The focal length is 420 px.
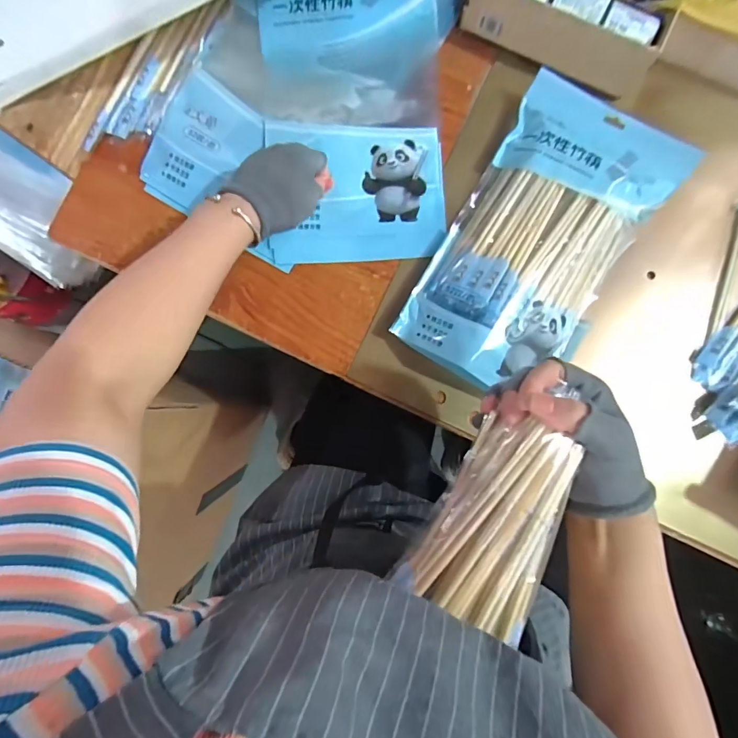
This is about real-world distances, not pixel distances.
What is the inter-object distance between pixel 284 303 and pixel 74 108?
297 mm

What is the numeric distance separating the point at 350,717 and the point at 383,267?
0.395 meters

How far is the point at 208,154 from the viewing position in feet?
1.546

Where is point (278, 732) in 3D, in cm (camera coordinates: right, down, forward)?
(-3.5, 14.1, 16.2)

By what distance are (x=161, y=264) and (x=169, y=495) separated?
38.8cm

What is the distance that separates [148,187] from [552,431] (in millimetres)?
492

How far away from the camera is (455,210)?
0.471 metres

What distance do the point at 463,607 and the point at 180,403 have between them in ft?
1.435

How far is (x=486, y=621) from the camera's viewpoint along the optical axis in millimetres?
278

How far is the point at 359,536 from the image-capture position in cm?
41.9

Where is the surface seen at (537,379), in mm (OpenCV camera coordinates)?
(119, 8, 293)

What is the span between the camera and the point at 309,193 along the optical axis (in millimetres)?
414

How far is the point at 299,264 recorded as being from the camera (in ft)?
1.554

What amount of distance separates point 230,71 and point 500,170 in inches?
12.77

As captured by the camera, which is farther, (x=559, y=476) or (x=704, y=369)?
(x=704, y=369)

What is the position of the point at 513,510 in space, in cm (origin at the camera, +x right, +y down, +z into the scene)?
(9.6, 9.4, 27.8)

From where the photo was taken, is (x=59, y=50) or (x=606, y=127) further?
(x=606, y=127)

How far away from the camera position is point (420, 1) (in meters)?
0.455

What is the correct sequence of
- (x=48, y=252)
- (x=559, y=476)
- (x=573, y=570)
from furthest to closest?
(x=48, y=252) → (x=573, y=570) → (x=559, y=476)

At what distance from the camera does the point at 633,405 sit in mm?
517

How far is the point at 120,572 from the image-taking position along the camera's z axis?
0.208 metres

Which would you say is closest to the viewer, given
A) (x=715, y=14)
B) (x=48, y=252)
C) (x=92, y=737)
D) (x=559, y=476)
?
(x=92, y=737)

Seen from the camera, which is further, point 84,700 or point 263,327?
point 263,327
